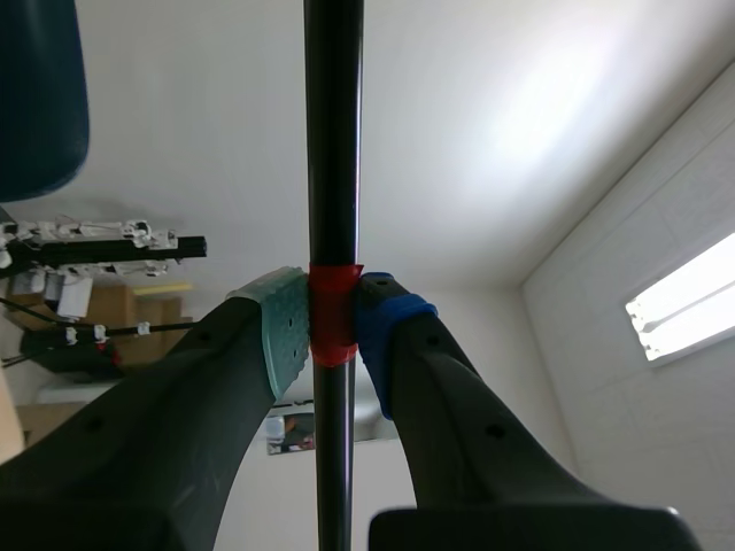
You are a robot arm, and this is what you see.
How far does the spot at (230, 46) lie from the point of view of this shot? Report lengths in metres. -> 1.184m.
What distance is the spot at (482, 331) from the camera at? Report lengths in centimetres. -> 277.6cm.
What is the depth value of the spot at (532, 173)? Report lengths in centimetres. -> 191.8cm.
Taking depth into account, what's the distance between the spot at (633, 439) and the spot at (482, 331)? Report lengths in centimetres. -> 99.7cm.
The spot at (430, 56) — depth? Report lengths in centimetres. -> 132.5cm.
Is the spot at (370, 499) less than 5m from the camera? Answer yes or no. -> Yes.
